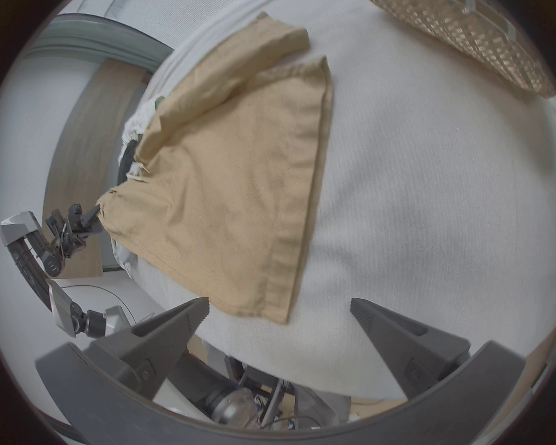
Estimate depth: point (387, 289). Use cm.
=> 7.9 cm, roughly.
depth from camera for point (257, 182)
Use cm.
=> About 13.2 cm from the camera.
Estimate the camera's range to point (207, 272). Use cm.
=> 16.5 cm, roughly.
